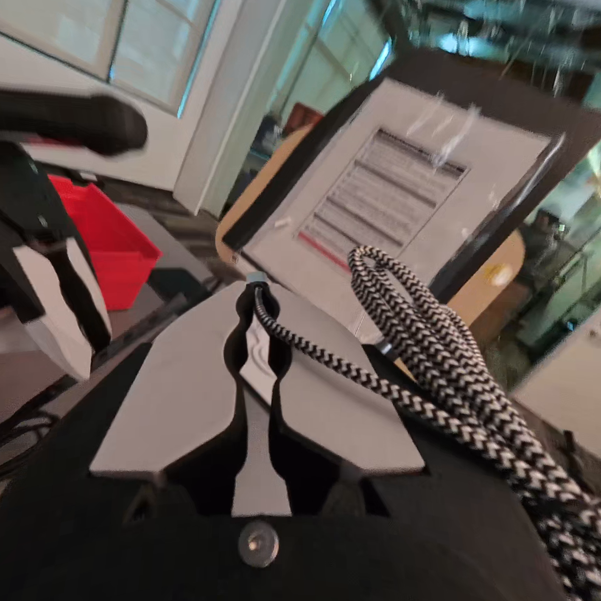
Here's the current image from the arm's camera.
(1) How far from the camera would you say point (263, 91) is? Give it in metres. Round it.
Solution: 3.3 metres
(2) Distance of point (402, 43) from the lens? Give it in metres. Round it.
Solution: 5.1 metres
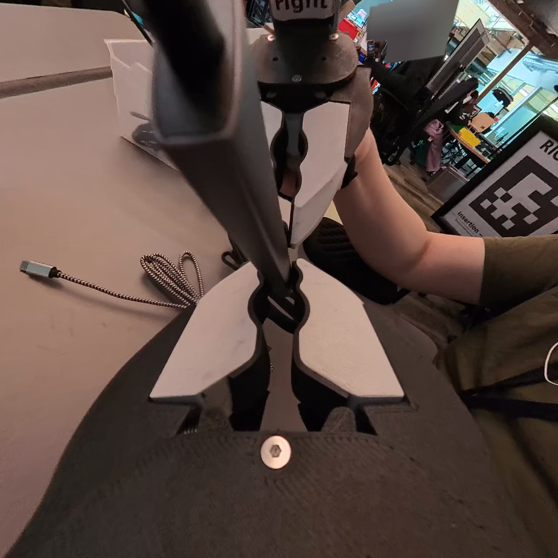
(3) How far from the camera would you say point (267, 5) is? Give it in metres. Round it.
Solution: 4.5 metres
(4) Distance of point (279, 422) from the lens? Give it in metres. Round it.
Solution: 0.2 metres
